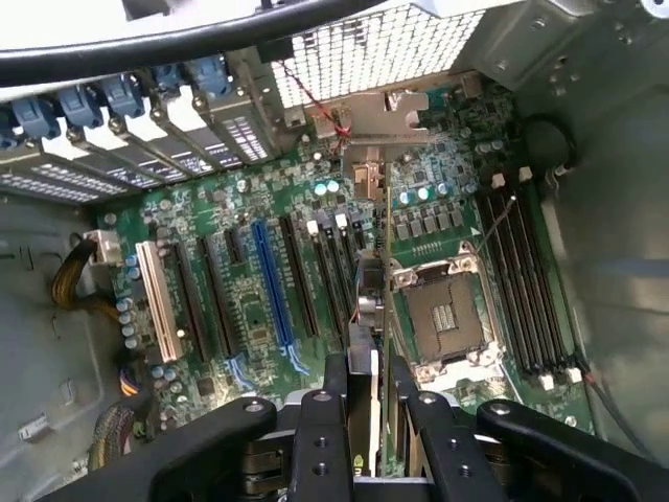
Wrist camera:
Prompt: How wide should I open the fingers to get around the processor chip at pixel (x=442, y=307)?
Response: approx. 5 centimeters

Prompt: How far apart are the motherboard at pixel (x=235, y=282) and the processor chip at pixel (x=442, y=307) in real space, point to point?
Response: approx. 15 centimeters

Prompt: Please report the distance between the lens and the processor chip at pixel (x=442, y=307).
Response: approx. 30 centimeters

